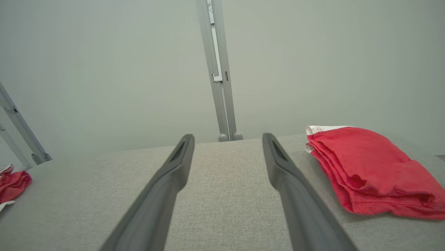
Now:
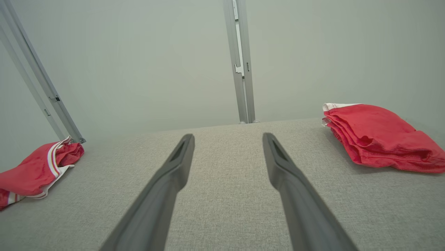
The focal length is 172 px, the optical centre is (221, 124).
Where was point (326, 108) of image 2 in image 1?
[310, 131]
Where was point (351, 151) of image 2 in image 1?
[340, 191]
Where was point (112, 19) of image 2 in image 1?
[73, 22]
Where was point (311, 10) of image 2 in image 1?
[292, 16]
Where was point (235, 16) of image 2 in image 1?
[211, 20]
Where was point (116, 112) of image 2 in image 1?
[82, 125]
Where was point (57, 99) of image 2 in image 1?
[15, 110]
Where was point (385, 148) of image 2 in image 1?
[380, 191]
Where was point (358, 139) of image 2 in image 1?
[348, 178]
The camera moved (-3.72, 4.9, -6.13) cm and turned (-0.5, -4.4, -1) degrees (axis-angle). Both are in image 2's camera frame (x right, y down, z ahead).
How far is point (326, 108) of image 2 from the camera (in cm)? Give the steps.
Same point in image 1: (310, 131)
Lens distortion: small
With the camera's turn undone = (310, 131) rotated by (0.5, 4.4, 1) degrees = (327, 132)
Parallax in y = 132 - 108 = 24 px
Pixels from centre = 132 - 124 = 8 px
Depth = (focal length · move down - pixels from centre · move ahead) / parallax = (172 · 4.9 - 8 · (-6.13)) / 24 = (842.8 - (-49.04)) / 24 = 891.84 / 24 = 37.2 cm
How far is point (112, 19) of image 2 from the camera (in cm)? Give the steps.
Same point in image 1: (73, 22)
Lens distortion: too large to triangulate
Depth ≈ 70.6 cm
